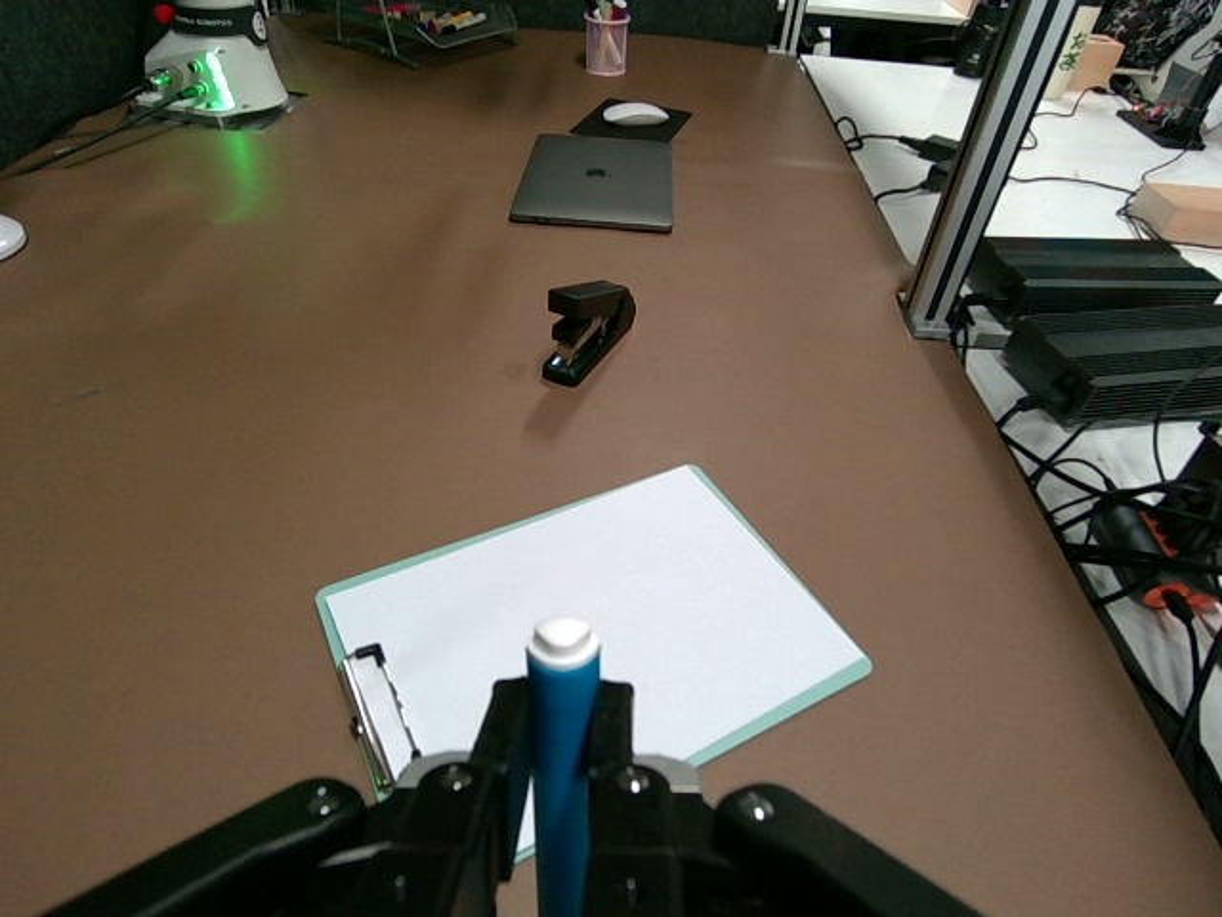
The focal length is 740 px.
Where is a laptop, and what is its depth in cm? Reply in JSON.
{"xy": [608, 182], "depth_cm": 103.8}
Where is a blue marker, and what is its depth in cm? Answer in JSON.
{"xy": [562, 654], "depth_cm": 15.8}
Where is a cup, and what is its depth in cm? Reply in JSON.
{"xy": [604, 33], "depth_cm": 143.7}
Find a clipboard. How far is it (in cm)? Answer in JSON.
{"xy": [728, 648], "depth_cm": 48.7}
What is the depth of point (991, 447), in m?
0.666
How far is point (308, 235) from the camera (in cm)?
88.4
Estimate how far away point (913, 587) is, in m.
0.539
